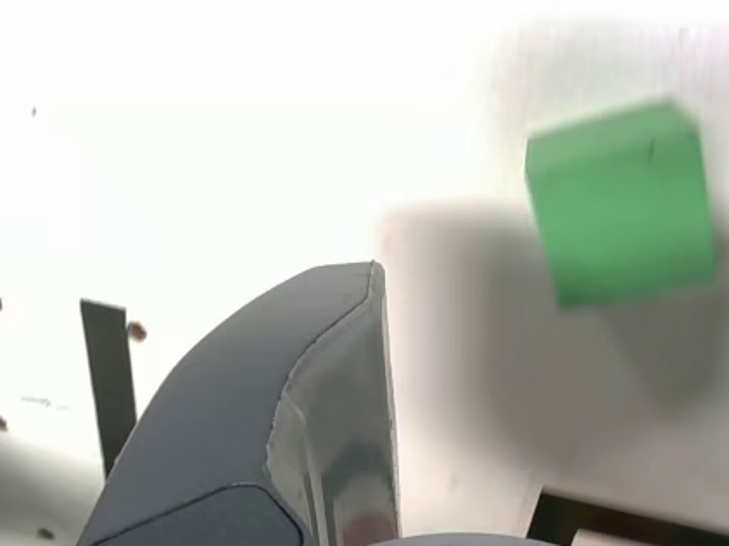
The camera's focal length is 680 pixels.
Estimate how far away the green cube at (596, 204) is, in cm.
15.8
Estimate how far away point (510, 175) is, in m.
0.206
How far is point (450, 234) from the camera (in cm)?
21.9
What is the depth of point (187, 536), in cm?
7.1
